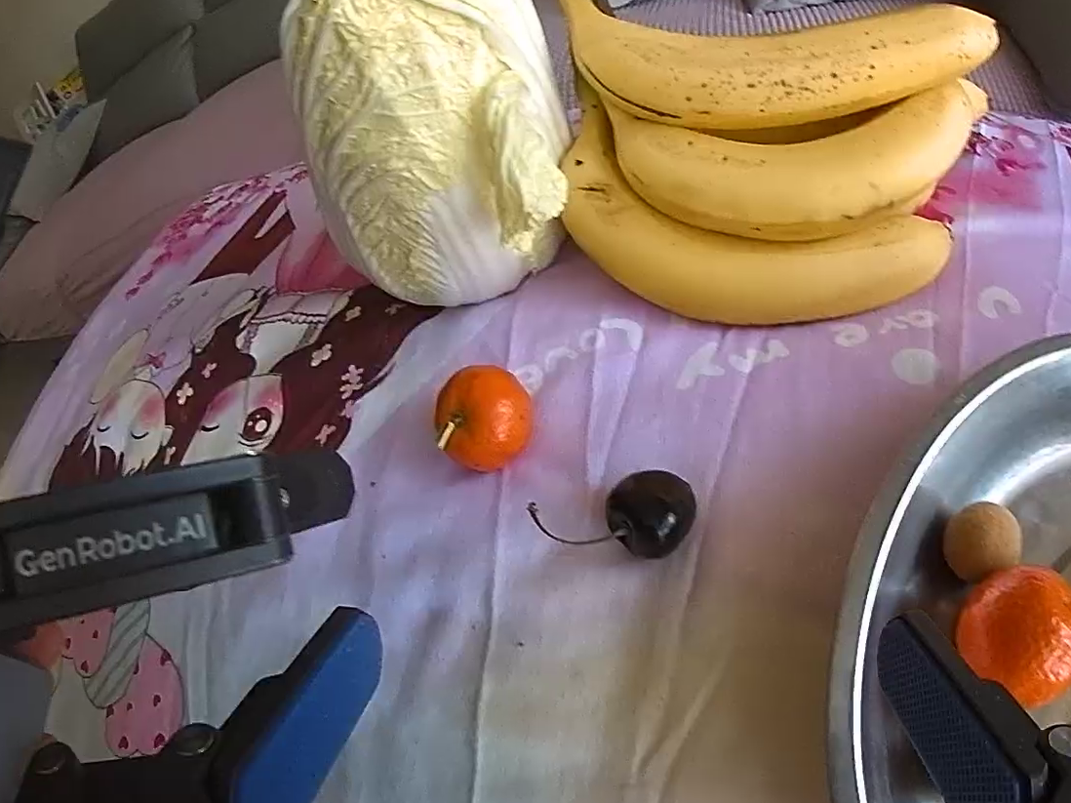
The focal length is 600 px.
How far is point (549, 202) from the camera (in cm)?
18.3
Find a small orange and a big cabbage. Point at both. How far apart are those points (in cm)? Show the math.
Small orange: pixel (485, 419), depth: about 20.2 cm
Big cabbage: pixel (418, 119), depth: about 17.1 cm
Offset across the image: about 10.1 cm
Depth offset = 20.2 - 17.1 = 3.1 cm
Distance = sqrt(offset across the image^2 + depth offset^2) = sqrt(10.1^2 + 3.1^2) = 10.6 cm
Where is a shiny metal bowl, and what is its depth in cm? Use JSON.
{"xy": [1052, 383], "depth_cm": 16.5}
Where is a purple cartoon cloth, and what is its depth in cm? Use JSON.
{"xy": [615, 722], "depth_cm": 16.3}
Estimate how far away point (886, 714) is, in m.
0.139
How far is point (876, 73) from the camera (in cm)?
18.1
